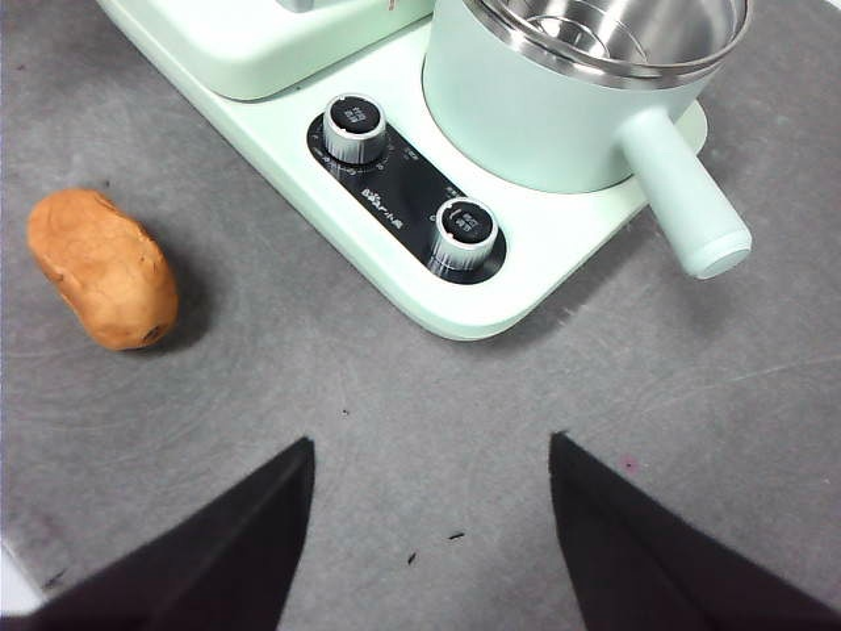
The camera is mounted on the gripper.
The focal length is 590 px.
1. Suppose the photo is turned upside down. Does the knob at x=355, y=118 end up nearer the top than the potato?
[a] yes [b] no
b
2. If columns are counted from the image's left edge, is the potato's column number minus the knob's negative or positive?
[a] negative [b] positive
a
3. Once the image is turned upside down by a half-turn rotation, is the knob on the right or left of the potato?
[a] right [b] left
b
